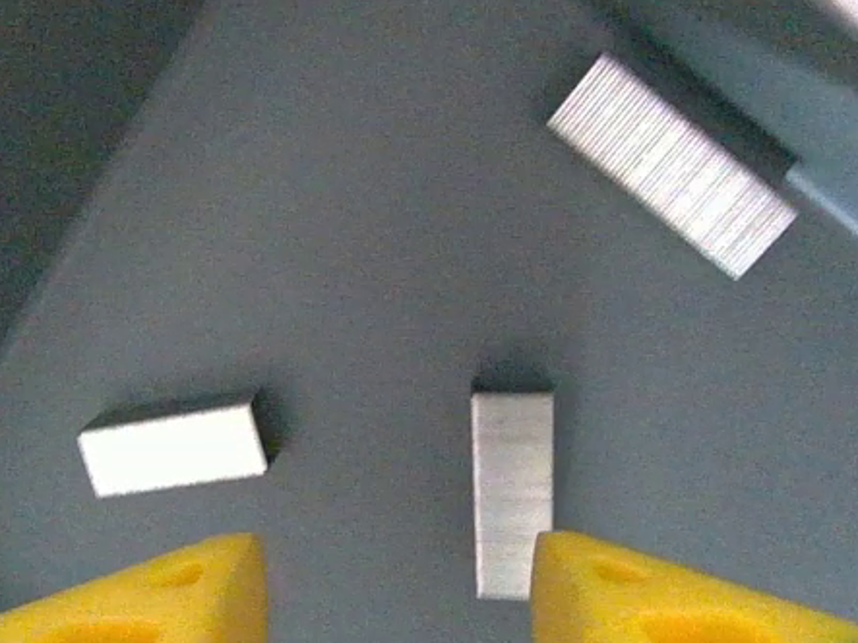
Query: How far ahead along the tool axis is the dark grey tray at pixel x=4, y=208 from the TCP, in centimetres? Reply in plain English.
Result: Only counting the approach direction, the dark grey tray at pixel x=4, y=208 is forward of the fingertip plane by 3.2 centimetres.
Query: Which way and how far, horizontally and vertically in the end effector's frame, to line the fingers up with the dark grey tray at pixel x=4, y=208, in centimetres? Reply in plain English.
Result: To center the dark grey tray at pixel x=4, y=208 on the tool axis, the gripper moves 5.4 centimetres left and 3.6 centimetres up.
